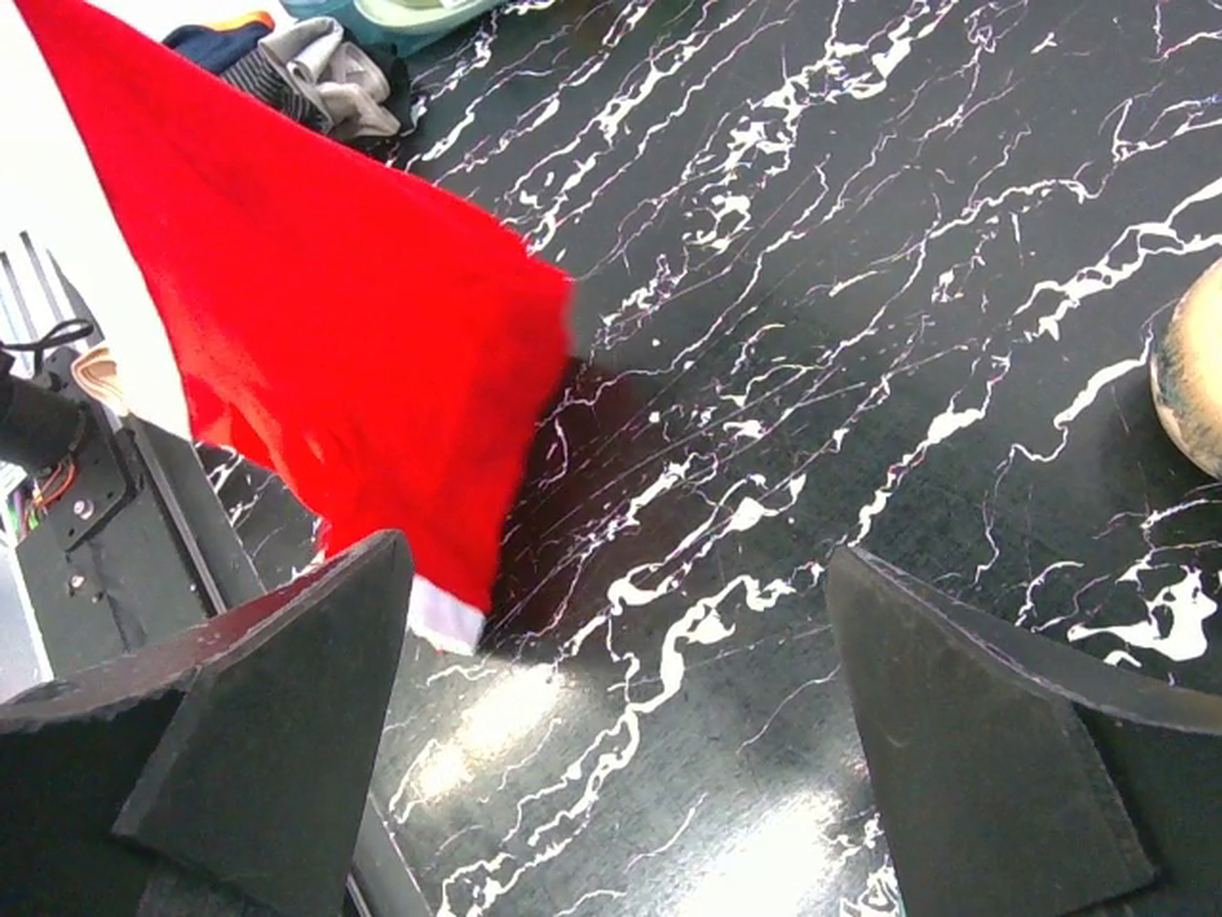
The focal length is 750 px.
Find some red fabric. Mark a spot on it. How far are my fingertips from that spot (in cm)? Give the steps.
Where the fingertips would meet: at (609, 564), depth ≈ 14.9 cm
Red fabric: at (367, 335), depth ≈ 27.2 cm
Ahead = object depth − fingertip depth = 27.2 − 14.9 = 12.3 cm
Right of the fingertips ≈ -9.0 cm
Down from the fingertips ≈ -6.7 cm
Distance = √(ahead² + right² + down²) = √(12.3² + (-9.0)² + (-6.7)²) = 16.6 cm
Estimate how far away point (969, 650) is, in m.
0.090
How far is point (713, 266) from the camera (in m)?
0.450
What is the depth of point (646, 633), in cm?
38.4
